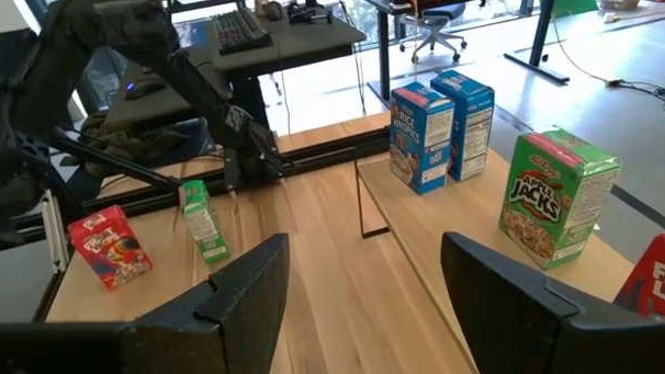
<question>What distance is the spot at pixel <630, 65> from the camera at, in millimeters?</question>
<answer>2926</answer>
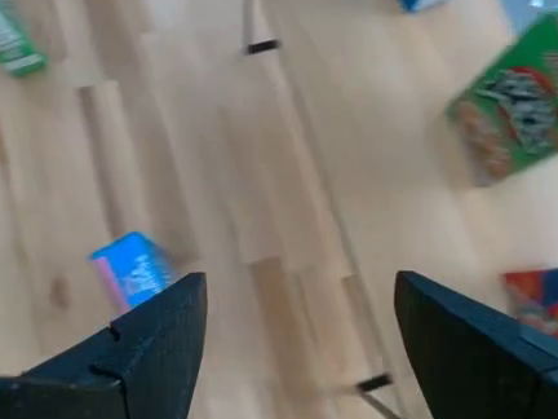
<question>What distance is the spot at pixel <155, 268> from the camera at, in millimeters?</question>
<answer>329</answer>
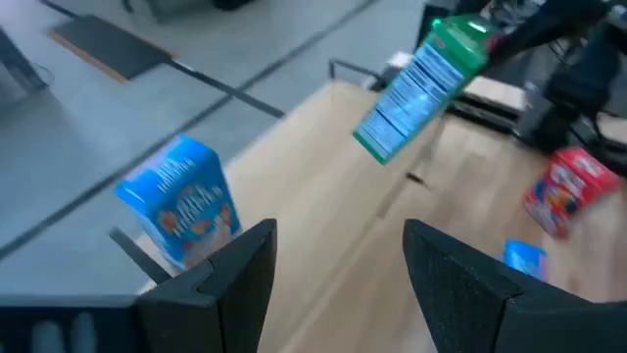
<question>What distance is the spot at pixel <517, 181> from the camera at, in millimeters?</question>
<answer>578</answer>
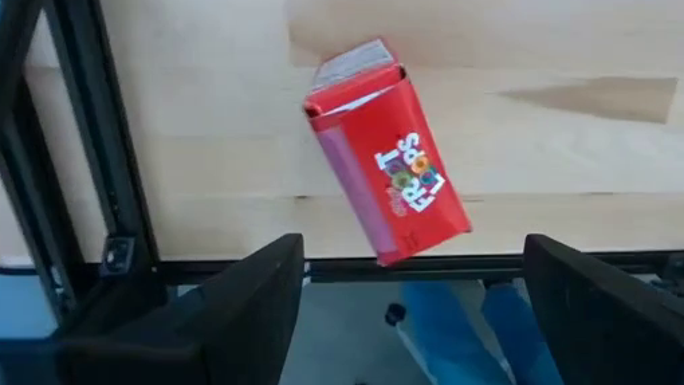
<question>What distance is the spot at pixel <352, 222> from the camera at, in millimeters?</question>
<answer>319</answer>
